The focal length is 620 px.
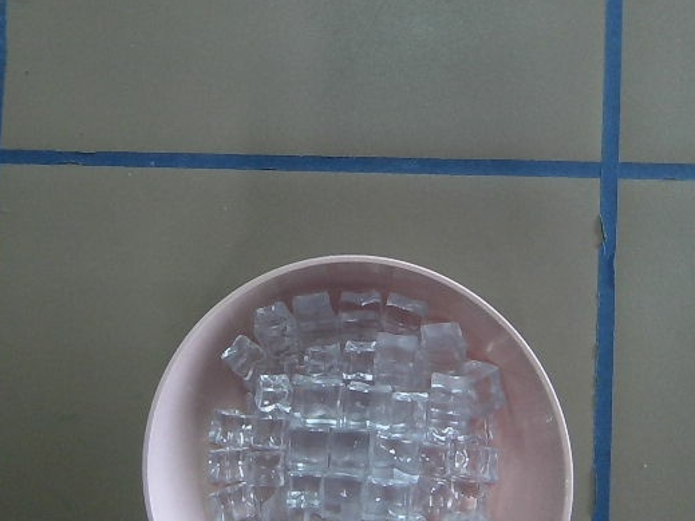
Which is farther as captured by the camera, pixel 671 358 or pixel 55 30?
pixel 55 30

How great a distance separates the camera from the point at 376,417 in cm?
33.8

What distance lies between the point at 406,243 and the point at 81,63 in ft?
0.827

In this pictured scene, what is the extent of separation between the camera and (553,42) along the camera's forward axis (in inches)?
15.39

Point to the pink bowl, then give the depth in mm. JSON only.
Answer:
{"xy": [185, 385], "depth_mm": 320}

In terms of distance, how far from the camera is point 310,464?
339 millimetres

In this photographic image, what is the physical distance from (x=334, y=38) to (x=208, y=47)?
0.276 feet

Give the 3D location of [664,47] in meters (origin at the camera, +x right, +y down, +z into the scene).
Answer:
(0.195, -0.131, 0.385)

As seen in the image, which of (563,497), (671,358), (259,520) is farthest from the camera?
(671,358)

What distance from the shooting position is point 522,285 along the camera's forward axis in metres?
0.386

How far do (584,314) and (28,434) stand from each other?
1.204ft

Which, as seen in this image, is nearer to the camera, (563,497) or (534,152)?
(563,497)

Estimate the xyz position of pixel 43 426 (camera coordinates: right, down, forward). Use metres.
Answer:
(-0.202, 0.110, 0.406)

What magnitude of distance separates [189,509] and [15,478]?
0.523ft

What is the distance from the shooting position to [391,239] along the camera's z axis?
0.393m

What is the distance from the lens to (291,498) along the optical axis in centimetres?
33.8

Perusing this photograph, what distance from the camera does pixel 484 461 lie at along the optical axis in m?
0.344

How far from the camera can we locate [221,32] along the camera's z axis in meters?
0.410
